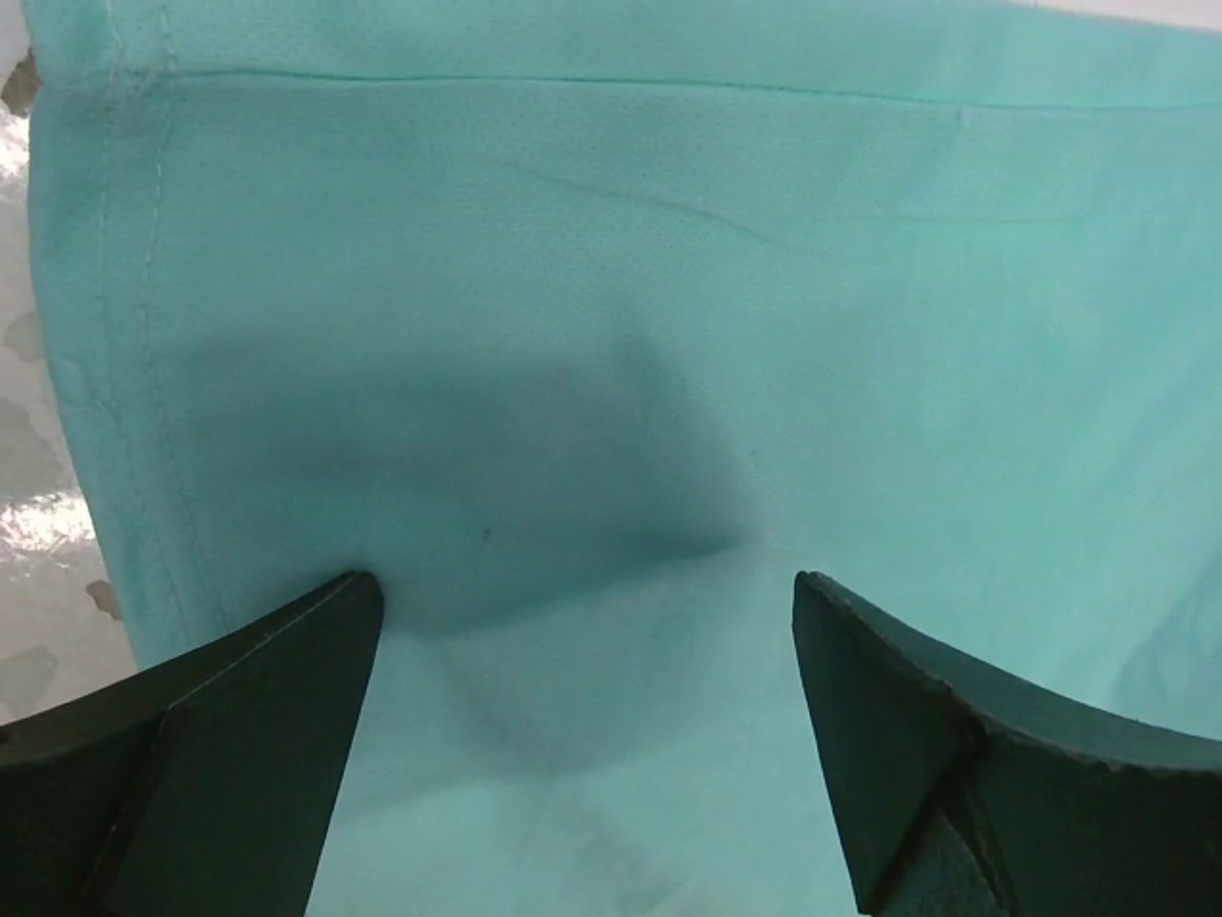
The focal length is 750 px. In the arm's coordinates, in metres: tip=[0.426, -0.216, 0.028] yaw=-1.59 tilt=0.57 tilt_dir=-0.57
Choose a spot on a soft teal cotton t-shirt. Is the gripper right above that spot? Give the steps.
Soft teal cotton t-shirt: at (587, 319)
Spot straight below the gripper: (563, 555)
Gap right in the picture ≈ 0.005 m
Gap up in the picture ≈ 0.051 m
Picture right, in the arm's axes = (cos(yaw), sin(yaw)) = (cos(-1.59), sin(-1.59)) = (-0.019, -1.000)
Picture up, in the arm's axes = (-sin(yaw), cos(yaw)) = (1.000, -0.019)
Move = gap right × picture right + gap up × picture up = 0.005 × (-0.019, -1.000) + 0.051 × (1.000, -0.019) = (0.051, -0.006) m
Goal = tip + move = (0.426, -0.216) + (0.051, -0.006) = (0.477, -0.222) m
Length of the move = √(0.051² + (-0.006)²) = 0.051 m
Lined up (within 0.02 m)? 0.051 ≥ 0.02, so no
